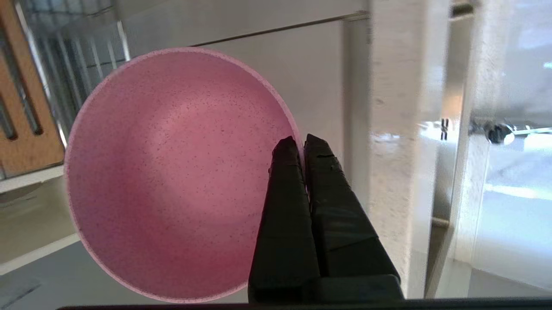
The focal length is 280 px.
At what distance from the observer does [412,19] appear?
7.25 inches

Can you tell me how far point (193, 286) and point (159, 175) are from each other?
7.2 cm

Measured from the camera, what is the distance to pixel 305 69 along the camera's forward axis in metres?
0.271

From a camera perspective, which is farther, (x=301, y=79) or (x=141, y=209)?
(x=301, y=79)

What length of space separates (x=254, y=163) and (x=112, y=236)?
0.282 ft

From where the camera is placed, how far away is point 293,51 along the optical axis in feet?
0.897

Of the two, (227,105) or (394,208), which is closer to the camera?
(227,105)

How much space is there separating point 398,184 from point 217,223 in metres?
0.146

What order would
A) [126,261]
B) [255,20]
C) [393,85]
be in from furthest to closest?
[255,20], [393,85], [126,261]

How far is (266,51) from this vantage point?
0.294 metres

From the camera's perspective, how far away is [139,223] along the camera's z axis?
161mm

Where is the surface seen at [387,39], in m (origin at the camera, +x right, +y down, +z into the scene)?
(0.080, -0.085, 0.197)

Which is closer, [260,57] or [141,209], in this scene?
[141,209]

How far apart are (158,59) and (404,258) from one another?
23.7 cm

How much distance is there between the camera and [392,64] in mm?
201

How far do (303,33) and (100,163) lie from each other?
201 millimetres

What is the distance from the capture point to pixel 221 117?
0.565ft

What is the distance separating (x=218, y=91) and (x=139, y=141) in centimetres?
5.7

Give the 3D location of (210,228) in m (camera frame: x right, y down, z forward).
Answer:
(-0.040, 0.043, 0.171)

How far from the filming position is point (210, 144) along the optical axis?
0.176 meters

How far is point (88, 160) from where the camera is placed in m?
0.147

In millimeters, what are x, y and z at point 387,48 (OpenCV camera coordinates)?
(80, -80, 199)

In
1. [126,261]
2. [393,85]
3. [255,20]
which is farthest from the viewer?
[255,20]
